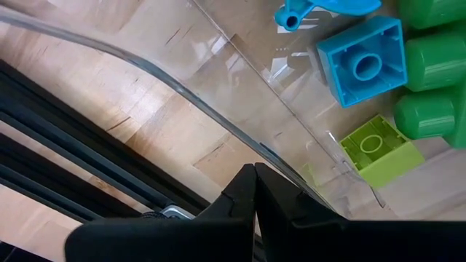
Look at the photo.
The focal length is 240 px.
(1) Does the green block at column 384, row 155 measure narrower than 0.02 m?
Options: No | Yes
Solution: No
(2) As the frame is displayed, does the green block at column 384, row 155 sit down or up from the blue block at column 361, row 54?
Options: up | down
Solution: down
